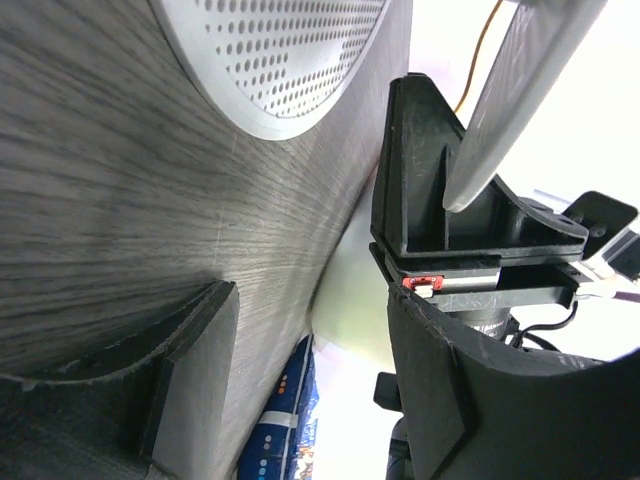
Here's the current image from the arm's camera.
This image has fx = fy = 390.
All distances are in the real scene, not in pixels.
The point at x=104, y=167 to the point at x=61, y=164, how far? A rough figure will do. Say it as you would aloud.
Answer: one centimetre
Determine the distance from the point at x=54, y=237 to the point at x=503, y=436. A rough figure will do. Say it as you would aloud.
Answer: eight centimetres
How far back from the lens is the point at x=54, y=237? A rough figure will do. Say it as you would aloud.
Answer: seven centimetres
The point at x=227, y=37 and the point at x=61, y=164: which is further from the camera?
Answer: the point at x=227, y=37
I want to know how far the point at x=500, y=275 is from the point at x=227, y=37. A rough figure will do. Say it as you would aloud.
Answer: seventeen centimetres
What's the camera depth reading for the point at x=104, y=167? A rough figure will do. Say it as you would aloud.
Answer: seven centimetres
